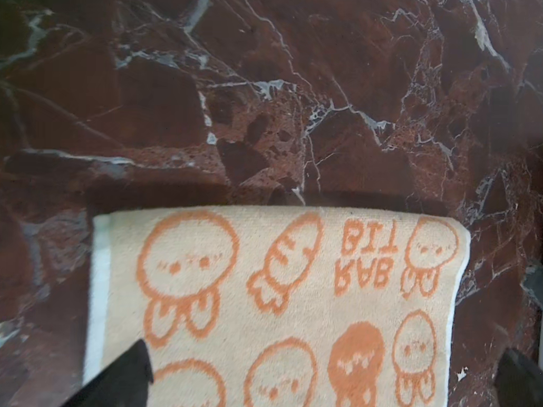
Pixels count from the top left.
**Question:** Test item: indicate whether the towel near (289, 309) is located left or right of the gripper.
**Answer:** Left.

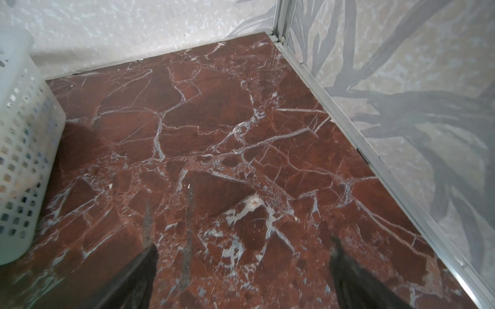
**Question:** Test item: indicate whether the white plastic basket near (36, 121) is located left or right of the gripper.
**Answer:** Left.

